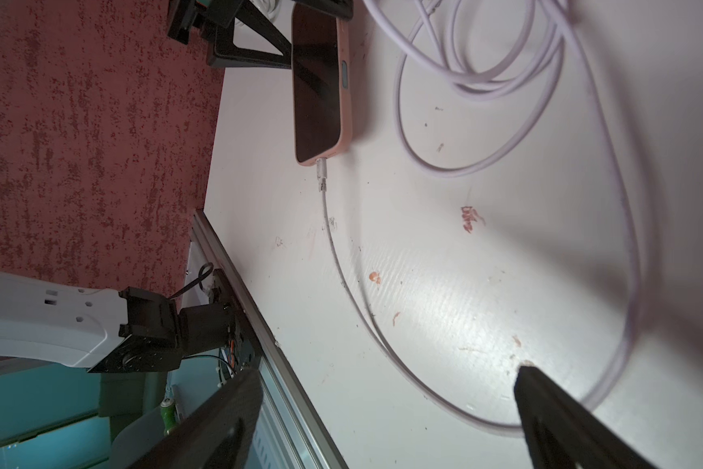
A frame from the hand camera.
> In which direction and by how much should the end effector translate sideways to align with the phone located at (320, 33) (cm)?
left 5.6cm
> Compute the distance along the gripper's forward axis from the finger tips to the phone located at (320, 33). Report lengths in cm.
21.2cm
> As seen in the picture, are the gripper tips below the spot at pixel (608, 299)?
yes
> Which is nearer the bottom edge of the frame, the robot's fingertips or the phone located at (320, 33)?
the robot's fingertips
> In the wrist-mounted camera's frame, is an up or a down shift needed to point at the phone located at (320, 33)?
up
